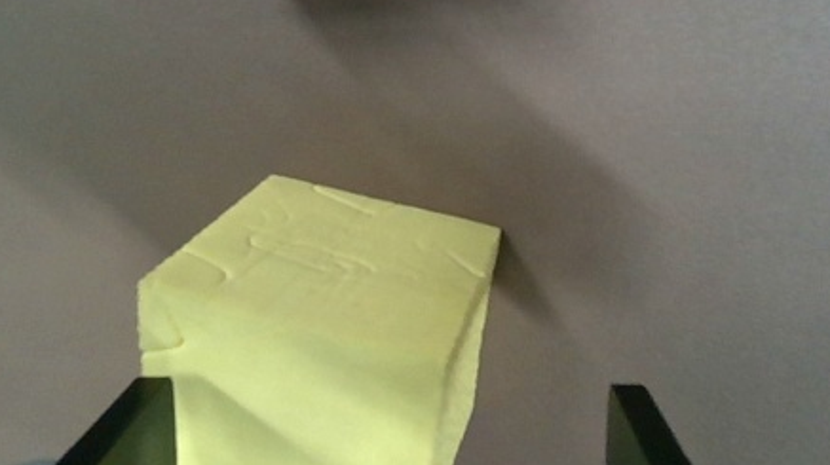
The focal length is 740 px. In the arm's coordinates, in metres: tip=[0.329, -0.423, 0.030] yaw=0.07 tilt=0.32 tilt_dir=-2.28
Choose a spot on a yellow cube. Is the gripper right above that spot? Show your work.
Yellow cube: at (323, 384)
Where the gripper would land: (392, 421)
Gap right in the image ≈ -0.007 m
Gap up in the image ≈ 0.024 m
Image right, in the arm's axes = (cos(yaw), sin(yaw)) = (cos(0.07), sin(0.07)) = (0.998, 0.070)
Image up, in the arm's axes = (-sin(yaw), cos(yaw)) = (-0.070, 0.998)
Move = gap right * image right + gap up * image up = -0.007 * (0.998, 0.070) + 0.024 * (-0.070, 0.998) = (-0.009, 0.023) m
Goal = tip + move = (0.329, -0.423) + (-0.009, 0.023) = (0.320, -0.400) m
Distance to move = sqrt((-0.009)^2 + 0.023^2) = 0.025 m
Lined up (within 0.02 m)? 0.025 >= 0.02, so no
